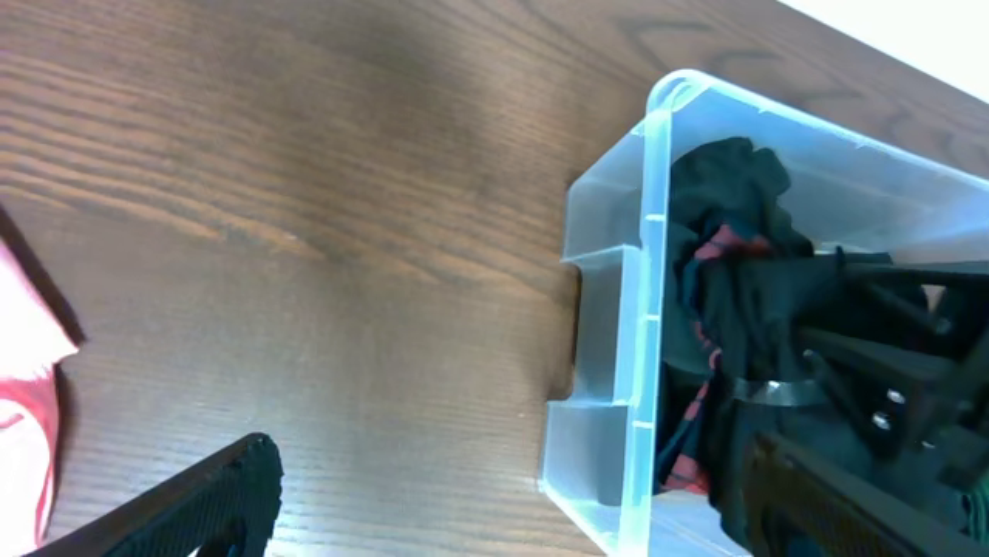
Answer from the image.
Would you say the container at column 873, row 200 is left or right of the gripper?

It's right for the container at column 873, row 200.

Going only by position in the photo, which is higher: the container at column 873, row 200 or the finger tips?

The container at column 873, row 200 is higher in the photo.

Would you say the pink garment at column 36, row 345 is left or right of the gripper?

It's left for the pink garment at column 36, row 345.

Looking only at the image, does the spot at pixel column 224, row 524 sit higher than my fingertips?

No.

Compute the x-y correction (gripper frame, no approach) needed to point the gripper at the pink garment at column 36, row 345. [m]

It's 0.231 meters left and 0.067 meters down in the gripper's frame.

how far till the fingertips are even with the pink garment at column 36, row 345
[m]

0.137 meters from the fingertips.

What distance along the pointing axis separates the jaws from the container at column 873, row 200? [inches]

12.7 inches forward.

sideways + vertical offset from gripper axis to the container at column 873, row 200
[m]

The alignment correction needed for the container at column 873, row 200 in gripper coordinates is 0.306 meters right and 0.049 meters down.

